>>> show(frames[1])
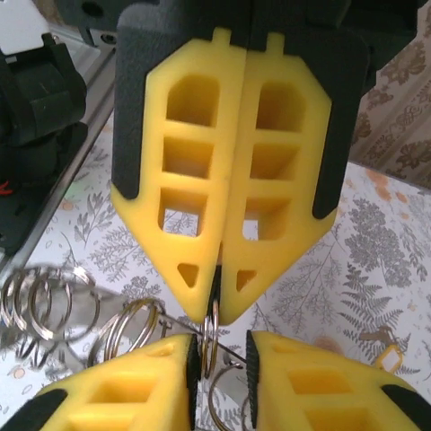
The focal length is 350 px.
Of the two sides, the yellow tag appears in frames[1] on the right.
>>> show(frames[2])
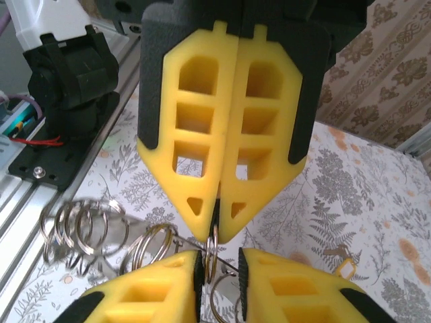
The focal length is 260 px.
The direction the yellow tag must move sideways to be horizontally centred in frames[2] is left.
